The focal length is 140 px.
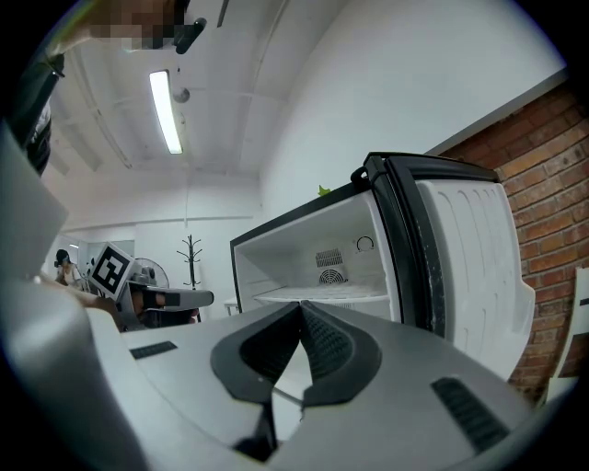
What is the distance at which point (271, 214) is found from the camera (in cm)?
223.8

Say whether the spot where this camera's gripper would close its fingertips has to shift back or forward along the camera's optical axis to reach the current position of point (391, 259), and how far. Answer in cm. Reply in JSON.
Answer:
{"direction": "forward", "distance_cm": 3.6}

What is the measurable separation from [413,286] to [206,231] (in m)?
2.778

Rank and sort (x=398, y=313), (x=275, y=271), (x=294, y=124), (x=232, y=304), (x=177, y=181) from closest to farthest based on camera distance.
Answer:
(x=398, y=313) < (x=275, y=271) < (x=294, y=124) < (x=232, y=304) < (x=177, y=181)

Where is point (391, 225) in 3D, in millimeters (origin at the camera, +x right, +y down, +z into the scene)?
(95, -9, 123)

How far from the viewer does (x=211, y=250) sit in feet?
7.282

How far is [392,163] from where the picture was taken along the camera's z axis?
11.5cm

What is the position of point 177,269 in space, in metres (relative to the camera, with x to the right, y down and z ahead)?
(-1.994, 0.582, 1.881)

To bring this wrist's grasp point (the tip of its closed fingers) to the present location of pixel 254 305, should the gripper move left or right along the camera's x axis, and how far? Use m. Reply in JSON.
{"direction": "left", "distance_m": 0.115}

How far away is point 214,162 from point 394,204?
323.6 cm

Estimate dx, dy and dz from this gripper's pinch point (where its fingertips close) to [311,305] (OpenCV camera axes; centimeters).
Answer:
(1.8, -0.1, -1.2)

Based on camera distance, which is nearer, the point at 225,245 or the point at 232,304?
the point at 232,304

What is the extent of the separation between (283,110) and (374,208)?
83.40 inches

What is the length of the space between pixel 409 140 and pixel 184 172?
352.0cm

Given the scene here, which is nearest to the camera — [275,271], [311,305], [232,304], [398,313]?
[311,305]

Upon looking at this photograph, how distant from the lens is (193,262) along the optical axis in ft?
6.626

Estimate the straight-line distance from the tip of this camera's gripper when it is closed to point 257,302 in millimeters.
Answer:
331

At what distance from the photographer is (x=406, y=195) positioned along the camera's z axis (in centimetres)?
10.7

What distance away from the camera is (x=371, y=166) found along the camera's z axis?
129 millimetres

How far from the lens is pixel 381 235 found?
15.4cm

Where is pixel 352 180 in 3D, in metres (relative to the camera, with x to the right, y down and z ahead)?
(0.074, -0.070, 0.168)

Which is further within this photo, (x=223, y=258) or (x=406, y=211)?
(x=223, y=258)

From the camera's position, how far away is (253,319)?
0.245 ft

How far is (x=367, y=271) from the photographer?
1.108ft

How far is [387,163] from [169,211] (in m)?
3.126

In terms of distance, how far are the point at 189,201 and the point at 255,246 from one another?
2.794 metres

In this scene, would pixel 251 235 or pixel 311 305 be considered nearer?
pixel 311 305
